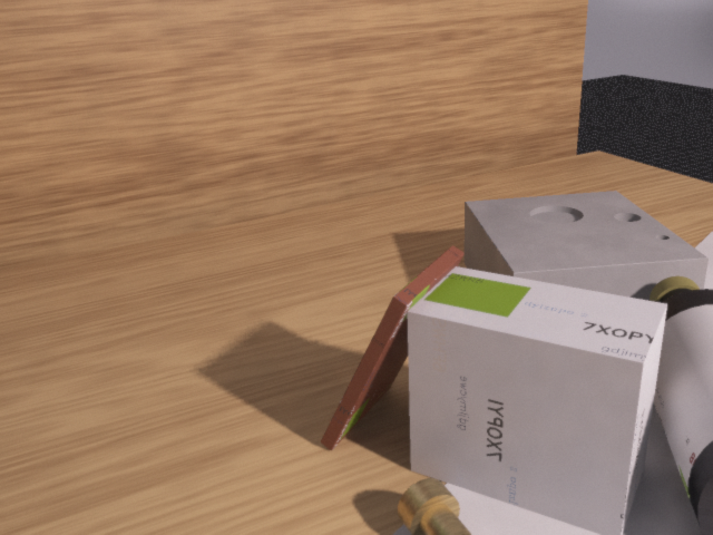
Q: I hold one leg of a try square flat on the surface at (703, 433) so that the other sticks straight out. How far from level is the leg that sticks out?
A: 32°
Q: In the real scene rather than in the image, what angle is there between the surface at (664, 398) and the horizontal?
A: 82°
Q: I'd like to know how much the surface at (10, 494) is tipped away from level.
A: 0°
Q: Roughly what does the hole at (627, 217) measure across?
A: 19 millimeters
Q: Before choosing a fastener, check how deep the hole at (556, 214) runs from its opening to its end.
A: 5 millimeters
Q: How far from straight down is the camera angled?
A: 66°
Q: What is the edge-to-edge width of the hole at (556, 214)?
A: 39 millimeters
